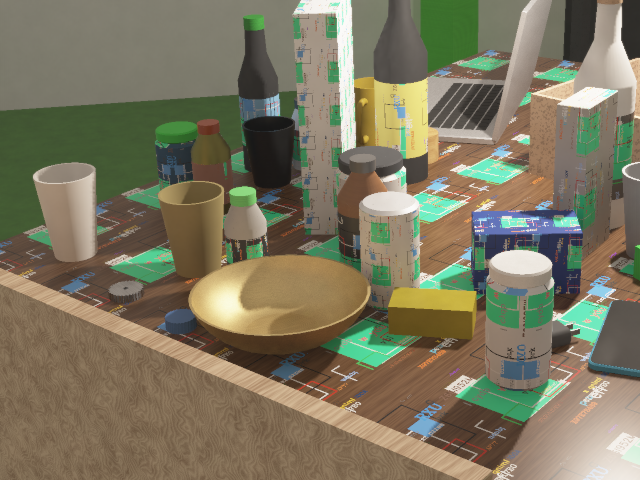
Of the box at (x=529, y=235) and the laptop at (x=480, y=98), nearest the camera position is the box.
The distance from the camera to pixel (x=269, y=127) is 1.6 m.
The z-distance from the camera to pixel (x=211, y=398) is 0.8 m.
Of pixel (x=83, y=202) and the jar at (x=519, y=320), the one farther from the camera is pixel (x=83, y=202).
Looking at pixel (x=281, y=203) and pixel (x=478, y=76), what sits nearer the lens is pixel (x=281, y=203).
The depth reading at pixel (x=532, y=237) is 1.2 m.
